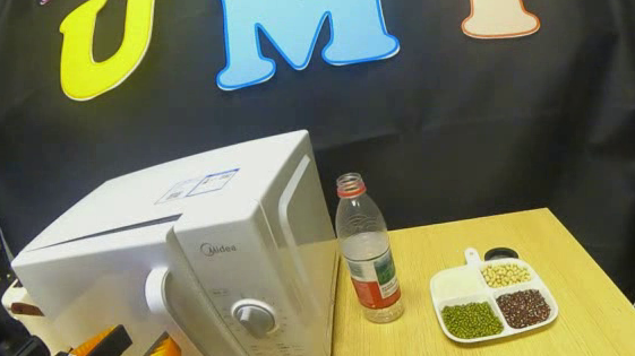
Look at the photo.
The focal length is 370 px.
### Estimate how far from the lens pixel x=173, y=176 is. I need it in m. Number only.
0.465

### Say the depth of pixel x=448, y=37. I need it in m. Number only.
0.596

### Using depth, how far is pixel x=324, y=14 from pixel x=448, y=37? I need it in m. Number only.
0.235

### What's the 3D distance pixel x=431, y=349 to pixel x=173, y=176? I need it in m. Number only.
0.411

### Pixel x=542, y=201 is how far from pixel x=222, y=93? I need it in m. Number only.
0.676

### How far off is pixel x=340, y=291 from whoever took this picture? I need it in m. Number only.
0.528

